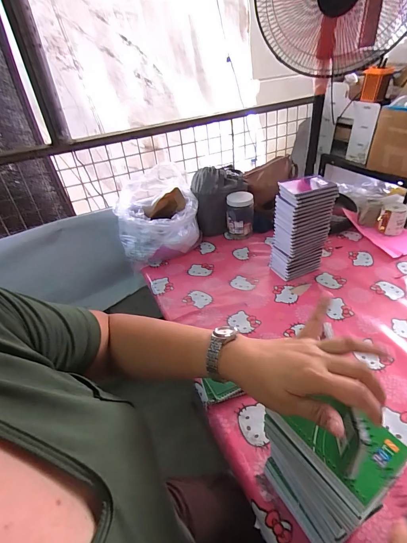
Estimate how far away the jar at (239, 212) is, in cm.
113.4
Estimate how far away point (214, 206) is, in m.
1.107
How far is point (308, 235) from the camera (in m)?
0.847
